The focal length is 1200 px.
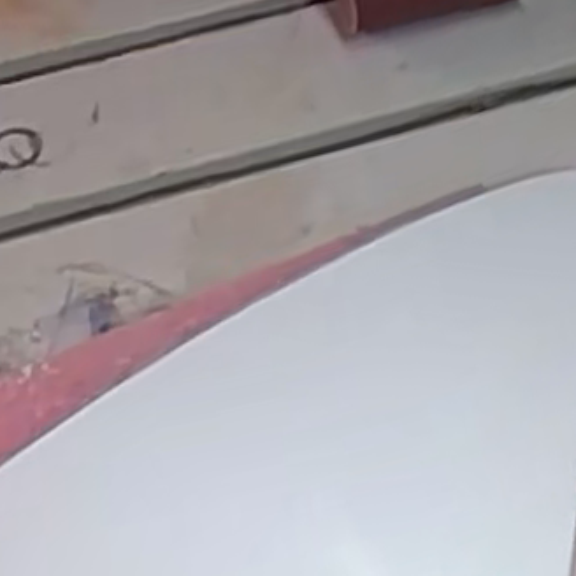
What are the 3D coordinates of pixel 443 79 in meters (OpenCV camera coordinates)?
(0.084, -0.113, 0.652)

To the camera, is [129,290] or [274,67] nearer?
[129,290]

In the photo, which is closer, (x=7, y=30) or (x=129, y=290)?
(x=129, y=290)

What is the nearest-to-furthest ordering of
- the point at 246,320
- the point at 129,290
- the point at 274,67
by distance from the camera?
1. the point at 246,320
2. the point at 129,290
3. the point at 274,67

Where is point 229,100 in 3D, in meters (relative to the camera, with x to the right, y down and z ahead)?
(-0.032, -0.102, 0.652)

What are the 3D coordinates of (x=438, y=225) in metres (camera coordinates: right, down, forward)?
(0.069, -0.029, 0.556)

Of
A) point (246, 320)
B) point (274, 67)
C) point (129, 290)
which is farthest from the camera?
point (274, 67)

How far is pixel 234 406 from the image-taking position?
530mm

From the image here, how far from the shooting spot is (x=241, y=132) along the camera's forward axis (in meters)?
0.64

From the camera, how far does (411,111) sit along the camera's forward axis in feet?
2.12

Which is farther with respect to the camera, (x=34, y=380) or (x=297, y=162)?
(x=297, y=162)

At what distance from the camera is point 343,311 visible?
536 millimetres

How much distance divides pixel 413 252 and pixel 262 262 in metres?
0.08

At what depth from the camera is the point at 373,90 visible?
648 mm

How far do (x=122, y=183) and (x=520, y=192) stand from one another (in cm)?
20.5

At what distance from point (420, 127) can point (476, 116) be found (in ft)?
0.10

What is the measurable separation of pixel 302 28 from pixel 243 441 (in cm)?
26.4

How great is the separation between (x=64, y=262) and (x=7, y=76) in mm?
131

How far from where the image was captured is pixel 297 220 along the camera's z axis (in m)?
0.61

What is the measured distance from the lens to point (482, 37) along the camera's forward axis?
661 millimetres

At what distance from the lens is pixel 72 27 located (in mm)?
674

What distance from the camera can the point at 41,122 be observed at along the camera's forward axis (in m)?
0.64

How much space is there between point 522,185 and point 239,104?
166 mm
